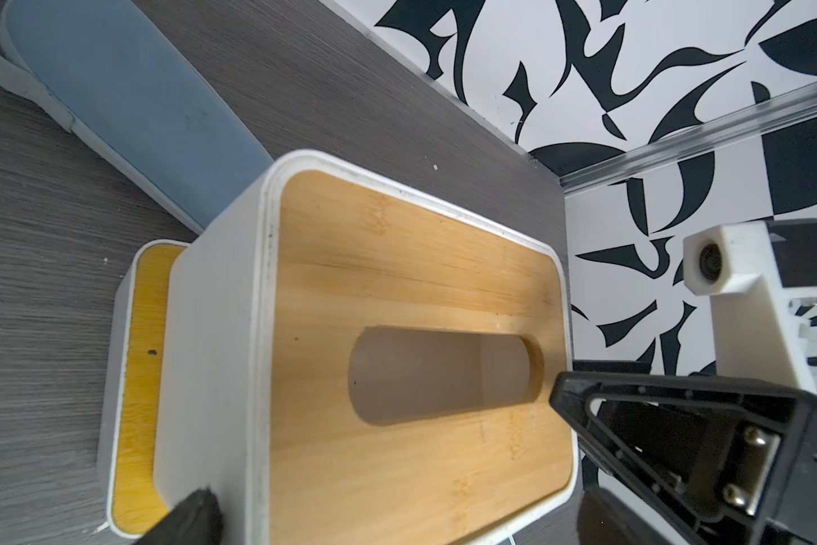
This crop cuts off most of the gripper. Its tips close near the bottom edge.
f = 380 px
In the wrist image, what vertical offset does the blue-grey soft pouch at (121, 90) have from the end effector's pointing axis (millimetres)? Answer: 90 mm up
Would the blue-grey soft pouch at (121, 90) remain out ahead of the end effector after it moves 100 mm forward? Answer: yes
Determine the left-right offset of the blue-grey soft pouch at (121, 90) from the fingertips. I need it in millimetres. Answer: 164 mm to the left
